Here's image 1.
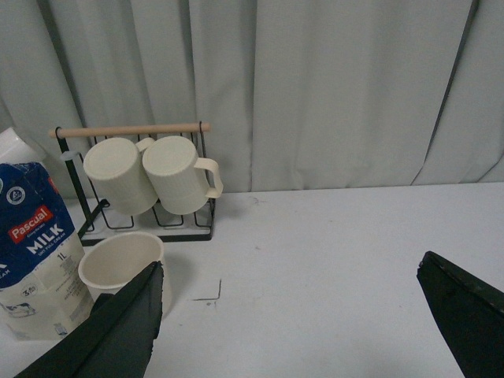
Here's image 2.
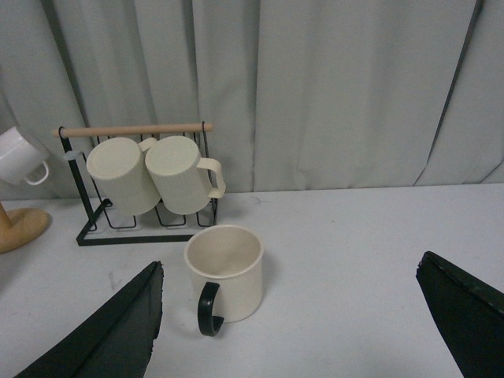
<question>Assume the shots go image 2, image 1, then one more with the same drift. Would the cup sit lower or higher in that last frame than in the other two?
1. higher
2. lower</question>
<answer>1</answer>
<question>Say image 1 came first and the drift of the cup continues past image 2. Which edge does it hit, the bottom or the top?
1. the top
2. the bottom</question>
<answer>2</answer>
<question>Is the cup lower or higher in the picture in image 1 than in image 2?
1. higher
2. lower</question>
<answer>1</answer>
